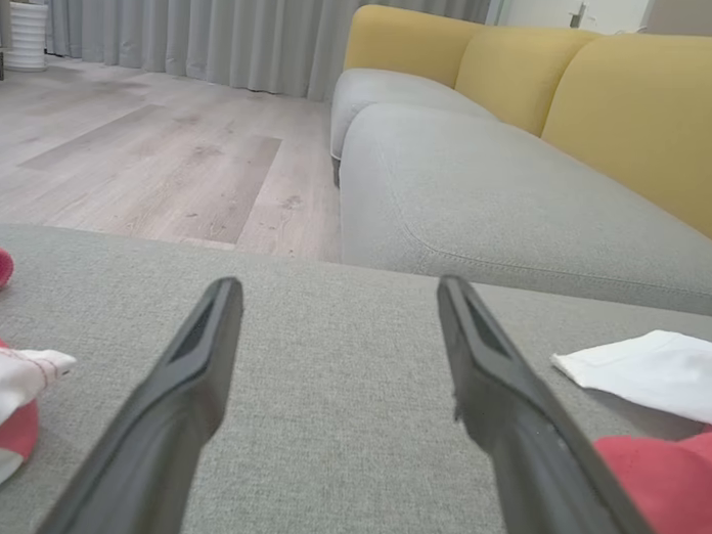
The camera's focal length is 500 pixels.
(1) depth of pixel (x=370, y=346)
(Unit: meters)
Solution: around 0.308 m
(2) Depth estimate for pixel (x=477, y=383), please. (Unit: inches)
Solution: around 3.3 in
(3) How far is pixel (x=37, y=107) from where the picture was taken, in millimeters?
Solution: around 2072 mm
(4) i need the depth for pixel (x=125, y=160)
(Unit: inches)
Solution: around 65.1 in
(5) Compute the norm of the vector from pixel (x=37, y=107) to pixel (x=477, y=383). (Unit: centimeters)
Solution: around 253.3 cm
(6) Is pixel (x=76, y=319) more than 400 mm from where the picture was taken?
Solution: no
